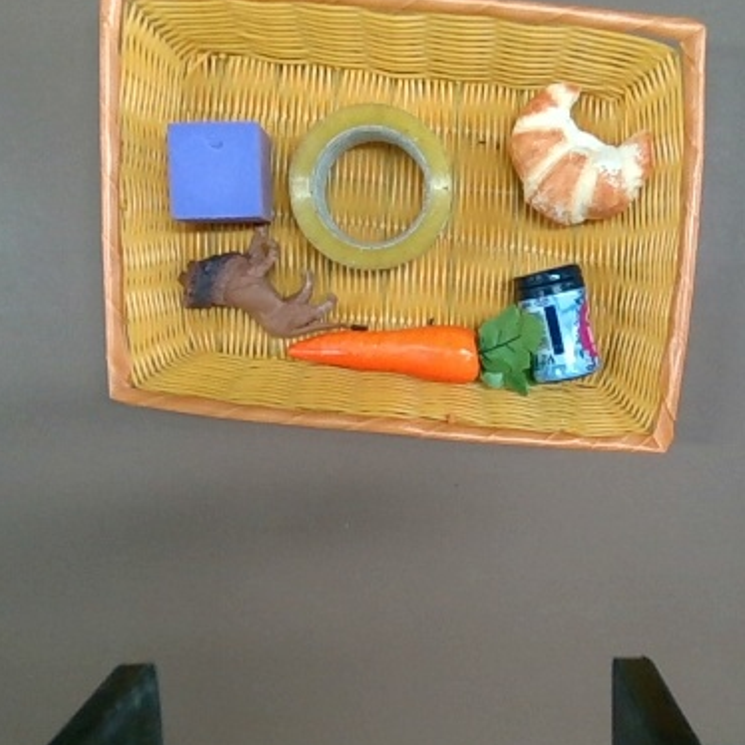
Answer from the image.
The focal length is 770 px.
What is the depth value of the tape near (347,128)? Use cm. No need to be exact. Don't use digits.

Fifty-two centimetres

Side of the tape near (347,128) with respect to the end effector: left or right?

Left

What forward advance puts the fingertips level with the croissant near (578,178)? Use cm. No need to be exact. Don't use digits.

Thirty-eight centimetres

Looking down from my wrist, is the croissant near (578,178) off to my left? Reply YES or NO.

NO

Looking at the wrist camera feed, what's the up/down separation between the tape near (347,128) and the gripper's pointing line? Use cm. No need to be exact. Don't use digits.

Up twenty centimetres

